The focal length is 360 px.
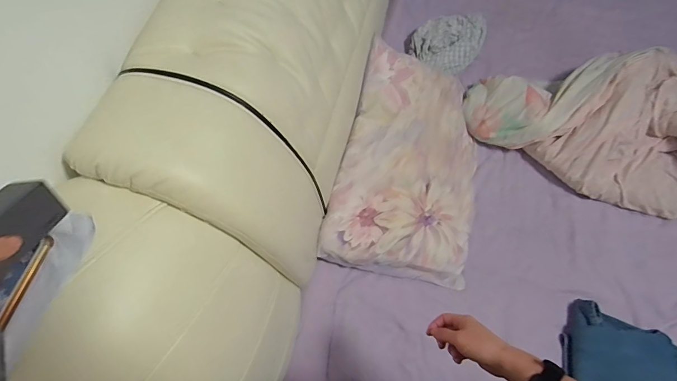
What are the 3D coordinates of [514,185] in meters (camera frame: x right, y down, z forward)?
(0.537, -0.016, 1.104)

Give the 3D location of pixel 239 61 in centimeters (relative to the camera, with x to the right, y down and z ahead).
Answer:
(-17.8, -23.2, 65.4)

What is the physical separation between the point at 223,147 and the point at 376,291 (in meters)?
0.591

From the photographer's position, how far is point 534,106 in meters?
1.049

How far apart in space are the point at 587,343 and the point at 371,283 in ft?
1.837

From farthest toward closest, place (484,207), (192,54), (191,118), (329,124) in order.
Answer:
(484,207) > (329,124) > (192,54) > (191,118)

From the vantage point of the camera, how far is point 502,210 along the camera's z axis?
1072mm

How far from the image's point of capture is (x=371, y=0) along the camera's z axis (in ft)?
3.265

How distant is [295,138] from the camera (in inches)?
28.49

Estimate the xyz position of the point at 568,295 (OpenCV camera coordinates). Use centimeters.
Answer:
(62.1, 28.3, 97.7)

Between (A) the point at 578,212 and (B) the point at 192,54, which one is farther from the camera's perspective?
(A) the point at 578,212

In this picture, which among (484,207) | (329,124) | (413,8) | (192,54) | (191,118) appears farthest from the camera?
(413,8)

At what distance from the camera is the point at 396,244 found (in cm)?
95.2

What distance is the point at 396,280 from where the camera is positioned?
973mm

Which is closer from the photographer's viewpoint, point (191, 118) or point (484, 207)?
point (191, 118)

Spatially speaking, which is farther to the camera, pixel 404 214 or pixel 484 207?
pixel 484 207

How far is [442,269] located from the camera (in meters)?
0.966

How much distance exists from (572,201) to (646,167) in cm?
20.0

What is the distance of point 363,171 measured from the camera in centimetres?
95.8

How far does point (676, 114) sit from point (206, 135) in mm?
1249

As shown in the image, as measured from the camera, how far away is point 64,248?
0.442 metres

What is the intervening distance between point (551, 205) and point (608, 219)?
0.160 metres

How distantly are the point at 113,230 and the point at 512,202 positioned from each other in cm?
101.5
